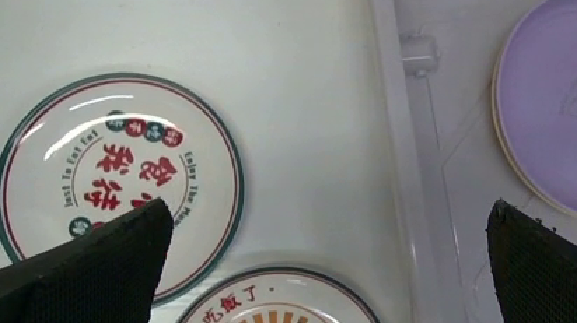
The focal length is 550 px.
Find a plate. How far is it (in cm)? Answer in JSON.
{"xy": [112, 143], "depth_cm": 42.5}
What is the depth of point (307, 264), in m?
0.43
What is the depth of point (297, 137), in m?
0.45
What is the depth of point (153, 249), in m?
0.14
